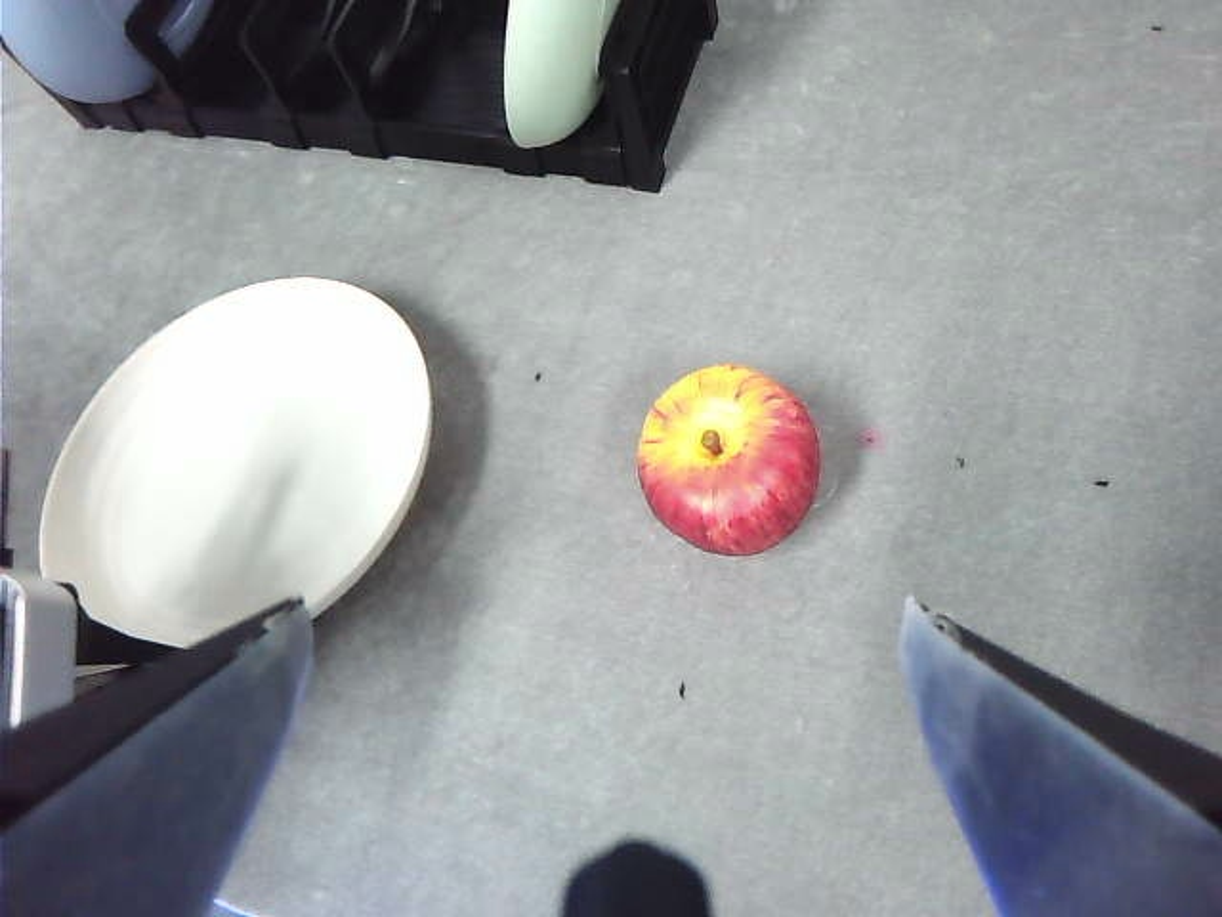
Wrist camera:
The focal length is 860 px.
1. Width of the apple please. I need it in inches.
Approx. 2.8 in.
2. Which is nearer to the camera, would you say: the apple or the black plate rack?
The apple.
